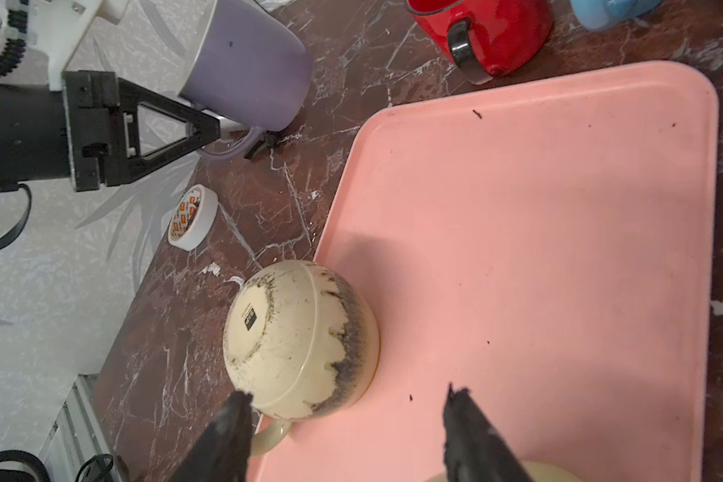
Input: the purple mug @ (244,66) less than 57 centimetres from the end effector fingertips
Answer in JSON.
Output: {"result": true}
